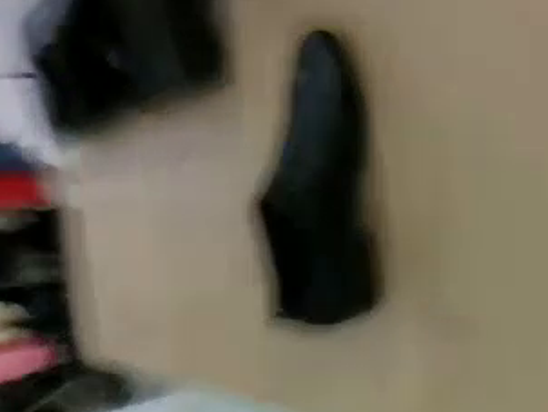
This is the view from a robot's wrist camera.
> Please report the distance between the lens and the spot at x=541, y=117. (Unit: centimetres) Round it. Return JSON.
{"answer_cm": 45}
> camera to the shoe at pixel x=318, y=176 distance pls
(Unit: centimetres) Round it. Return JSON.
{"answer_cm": 55}
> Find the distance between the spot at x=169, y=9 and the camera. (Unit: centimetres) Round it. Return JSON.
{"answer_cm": 71}
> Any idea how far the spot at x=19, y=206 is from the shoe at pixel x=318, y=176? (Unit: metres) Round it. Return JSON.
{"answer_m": 1.57}
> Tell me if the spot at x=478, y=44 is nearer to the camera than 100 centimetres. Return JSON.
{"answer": true}
